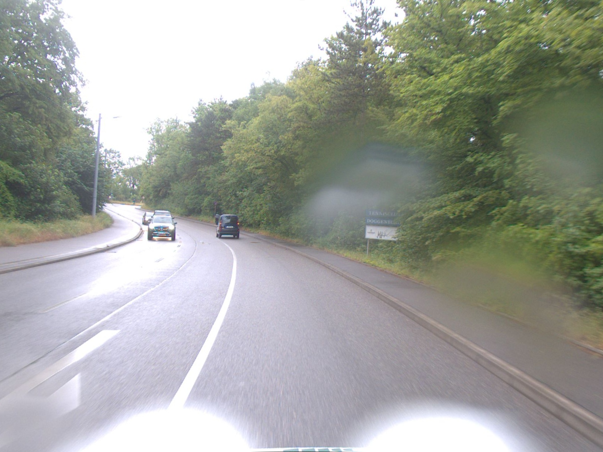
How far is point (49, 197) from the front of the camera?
33198 millimetres

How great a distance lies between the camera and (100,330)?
28.4 ft

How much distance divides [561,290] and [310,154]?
24224mm

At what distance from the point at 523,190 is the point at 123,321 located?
828 cm

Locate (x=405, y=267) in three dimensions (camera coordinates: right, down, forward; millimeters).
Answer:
(3149, 1201, 18400)

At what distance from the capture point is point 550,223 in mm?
11567

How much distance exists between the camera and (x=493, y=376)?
21.1ft

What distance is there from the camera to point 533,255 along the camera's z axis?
10.7m

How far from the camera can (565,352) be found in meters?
7.06

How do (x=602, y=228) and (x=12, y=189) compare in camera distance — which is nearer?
(x=602, y=228)

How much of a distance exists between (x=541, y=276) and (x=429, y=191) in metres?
8.44

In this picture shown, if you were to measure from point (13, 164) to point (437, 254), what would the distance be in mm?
26153

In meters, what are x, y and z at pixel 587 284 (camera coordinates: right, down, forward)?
(4.50, 0.87, 9.59)

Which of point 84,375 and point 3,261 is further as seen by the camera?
point 3,261

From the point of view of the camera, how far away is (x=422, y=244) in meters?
18.0

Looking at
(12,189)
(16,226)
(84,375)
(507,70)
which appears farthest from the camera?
(12,189)

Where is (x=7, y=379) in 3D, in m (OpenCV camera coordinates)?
(-2.87, 1.44, 5.95)

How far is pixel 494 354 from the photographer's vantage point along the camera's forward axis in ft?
22.6

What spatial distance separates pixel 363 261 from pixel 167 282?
29.1 ft

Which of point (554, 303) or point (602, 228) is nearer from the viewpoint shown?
point (602, 228)

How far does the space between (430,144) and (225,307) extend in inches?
418

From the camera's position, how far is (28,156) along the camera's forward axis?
34.0 meters

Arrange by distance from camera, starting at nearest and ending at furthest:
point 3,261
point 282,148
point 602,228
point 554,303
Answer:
point 602,228, point 554,303, point 3,261, point 282,148
